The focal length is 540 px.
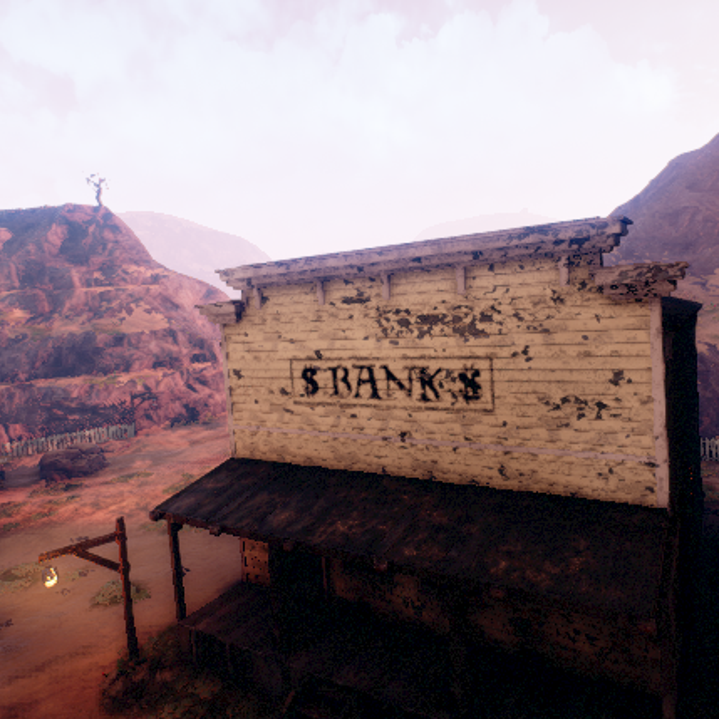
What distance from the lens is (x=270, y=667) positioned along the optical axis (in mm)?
11352

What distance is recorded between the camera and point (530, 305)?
912cm

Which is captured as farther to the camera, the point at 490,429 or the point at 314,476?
the point at 314,476

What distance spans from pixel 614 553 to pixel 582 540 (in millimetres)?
527

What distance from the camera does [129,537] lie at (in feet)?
68.9

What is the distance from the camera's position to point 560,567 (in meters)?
7.62

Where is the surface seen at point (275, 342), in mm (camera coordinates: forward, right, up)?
(12852, -1897, 414)

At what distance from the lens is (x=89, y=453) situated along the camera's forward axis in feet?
101

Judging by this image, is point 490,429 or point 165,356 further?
point 165,356

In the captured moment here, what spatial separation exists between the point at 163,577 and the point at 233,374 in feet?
25.5

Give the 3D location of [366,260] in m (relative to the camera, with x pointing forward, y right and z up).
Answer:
(10.67, 0.18, 1.99)

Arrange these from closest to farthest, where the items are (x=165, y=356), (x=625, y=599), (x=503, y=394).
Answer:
(x=625, y=599)
(x=503, y=394)
(x=165, y=356)

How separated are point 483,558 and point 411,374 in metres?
3.85

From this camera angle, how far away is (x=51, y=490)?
89.5 feet

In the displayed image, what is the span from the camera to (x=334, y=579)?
1263 centimetres

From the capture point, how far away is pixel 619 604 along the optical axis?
22.1ft

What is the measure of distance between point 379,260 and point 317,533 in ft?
17.2

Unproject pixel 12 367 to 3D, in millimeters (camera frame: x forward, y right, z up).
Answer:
(42799, -25420, -510)

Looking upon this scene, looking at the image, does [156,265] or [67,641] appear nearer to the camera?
[67,641]

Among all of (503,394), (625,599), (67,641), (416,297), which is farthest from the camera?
(67,641)

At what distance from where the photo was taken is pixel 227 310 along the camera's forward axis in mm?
13206

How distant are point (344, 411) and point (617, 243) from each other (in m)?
6.50

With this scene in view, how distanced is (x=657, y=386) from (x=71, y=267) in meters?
60.3
